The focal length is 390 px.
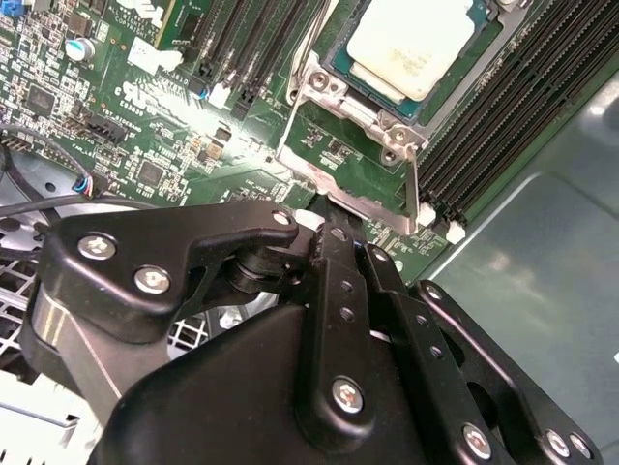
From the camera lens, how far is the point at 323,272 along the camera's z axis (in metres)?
0.095

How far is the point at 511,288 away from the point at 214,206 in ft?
0.460

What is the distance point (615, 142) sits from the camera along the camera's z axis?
16.1cm

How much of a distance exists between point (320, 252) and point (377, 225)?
10.9cm

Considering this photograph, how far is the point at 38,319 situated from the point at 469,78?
183 mm

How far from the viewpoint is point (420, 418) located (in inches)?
2.82

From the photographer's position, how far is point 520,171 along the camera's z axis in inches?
7.78

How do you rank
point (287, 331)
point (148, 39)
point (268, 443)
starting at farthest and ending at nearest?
point (148, 39) → point (287, 331) → point (268, 443)

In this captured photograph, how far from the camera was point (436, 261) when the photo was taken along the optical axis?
22.8cm

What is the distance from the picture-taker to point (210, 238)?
89mm

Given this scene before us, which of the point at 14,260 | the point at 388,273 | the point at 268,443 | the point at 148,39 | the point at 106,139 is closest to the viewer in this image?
the point at 268,443

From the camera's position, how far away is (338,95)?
0.175m

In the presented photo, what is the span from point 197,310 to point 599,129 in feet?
0.618

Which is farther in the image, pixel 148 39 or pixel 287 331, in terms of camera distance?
pixel 148 39

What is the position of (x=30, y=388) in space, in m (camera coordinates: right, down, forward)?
(-0.126, 0.072, 0.172)

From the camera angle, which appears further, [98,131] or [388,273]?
[98,131]

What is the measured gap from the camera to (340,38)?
163mm

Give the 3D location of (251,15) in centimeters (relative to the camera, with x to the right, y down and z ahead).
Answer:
(-2.3, -9.0, 16.0)

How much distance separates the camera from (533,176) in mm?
192

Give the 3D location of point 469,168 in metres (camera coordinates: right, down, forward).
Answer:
(0.083, -0.032, 0.196)

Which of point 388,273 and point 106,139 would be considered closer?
point 388,273

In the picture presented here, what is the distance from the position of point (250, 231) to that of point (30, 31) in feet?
0.498

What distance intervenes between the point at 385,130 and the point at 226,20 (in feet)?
0.279
